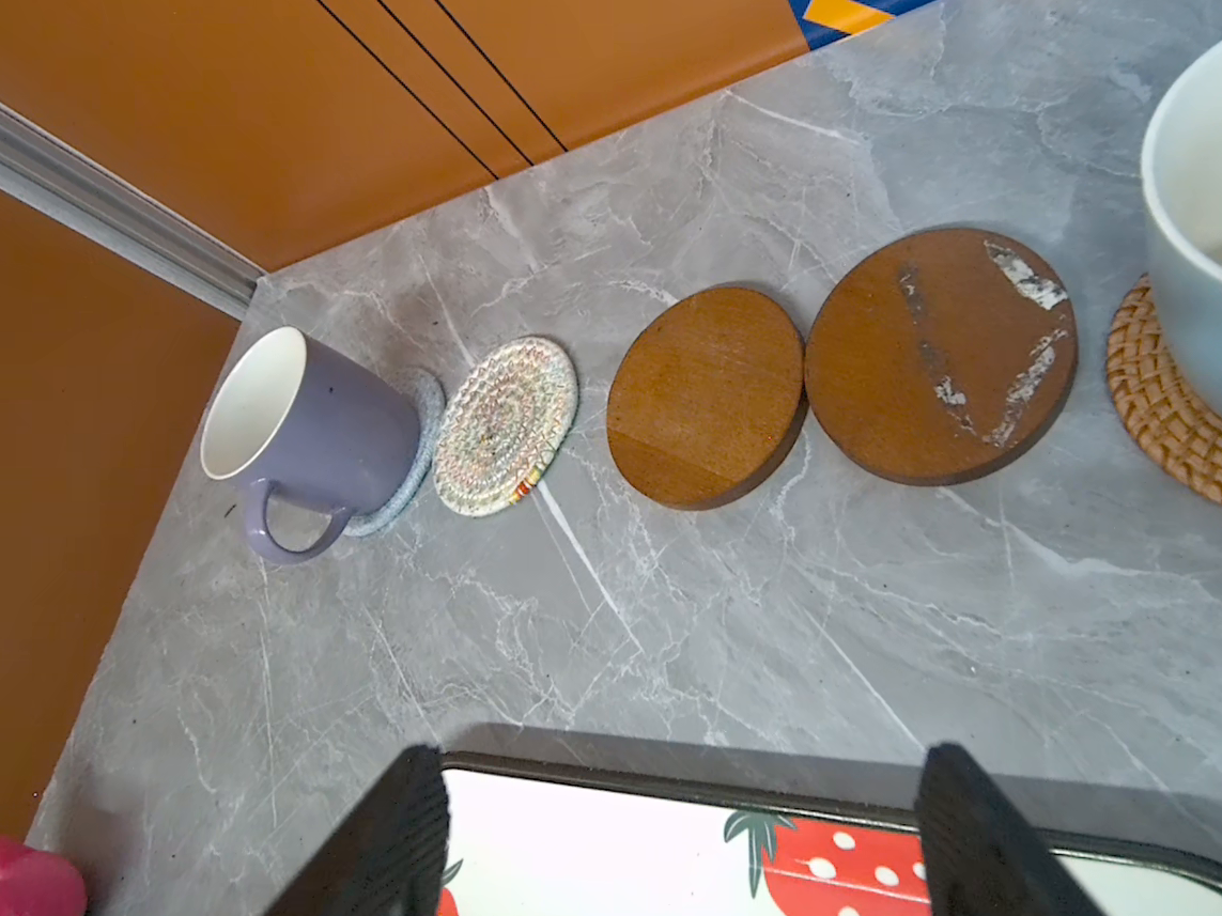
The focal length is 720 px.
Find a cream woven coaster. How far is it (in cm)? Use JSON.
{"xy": [505, 427], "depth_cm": 41.9}
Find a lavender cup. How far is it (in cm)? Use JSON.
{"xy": [323, 427], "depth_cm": 39.5}
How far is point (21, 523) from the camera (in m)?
0.553
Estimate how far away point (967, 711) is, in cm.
24.6
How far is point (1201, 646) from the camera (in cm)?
22.2
